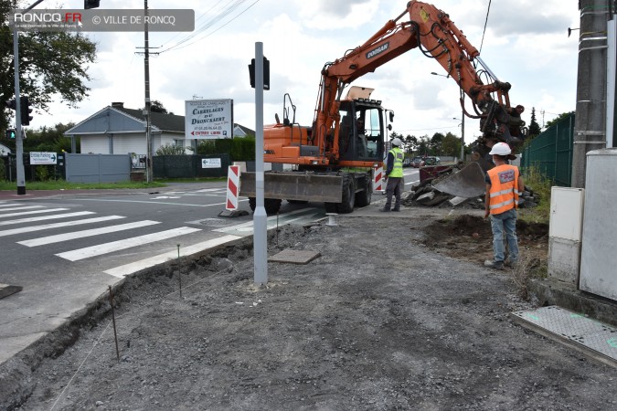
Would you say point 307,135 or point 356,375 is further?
point 307,135

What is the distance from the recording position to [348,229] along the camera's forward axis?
1019 centimetres

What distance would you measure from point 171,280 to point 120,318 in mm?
1805

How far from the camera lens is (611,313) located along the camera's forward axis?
4410 millimetres

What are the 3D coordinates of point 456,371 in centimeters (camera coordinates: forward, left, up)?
(375, -110, -123)

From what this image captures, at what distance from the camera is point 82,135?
48719 millimetres

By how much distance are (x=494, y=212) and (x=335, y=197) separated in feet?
17.7

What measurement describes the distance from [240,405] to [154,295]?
339cm

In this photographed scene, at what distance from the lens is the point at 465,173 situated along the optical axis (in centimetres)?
1242

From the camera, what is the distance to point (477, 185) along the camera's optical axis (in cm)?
1237

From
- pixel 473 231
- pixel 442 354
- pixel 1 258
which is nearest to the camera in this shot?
pixel 442 354

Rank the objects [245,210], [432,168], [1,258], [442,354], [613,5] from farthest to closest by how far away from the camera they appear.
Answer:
[432,168] > [245,210] > [1,258] > [613,5] > [442,354]

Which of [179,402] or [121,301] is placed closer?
[179,402]

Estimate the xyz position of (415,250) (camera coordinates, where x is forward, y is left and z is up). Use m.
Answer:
(8.09, -1.71, -0.72)

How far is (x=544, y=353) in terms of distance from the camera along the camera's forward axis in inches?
160

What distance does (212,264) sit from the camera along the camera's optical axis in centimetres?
800

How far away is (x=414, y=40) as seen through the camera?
12.4 m

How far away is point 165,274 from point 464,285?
3993mm

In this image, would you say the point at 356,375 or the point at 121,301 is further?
the point at 121,301

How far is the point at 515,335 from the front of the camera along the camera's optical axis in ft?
14.4

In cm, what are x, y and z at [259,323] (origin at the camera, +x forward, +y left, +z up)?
(474, 46, -111)

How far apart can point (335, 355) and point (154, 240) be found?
6.00 meters

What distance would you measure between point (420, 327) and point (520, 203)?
9.66 m
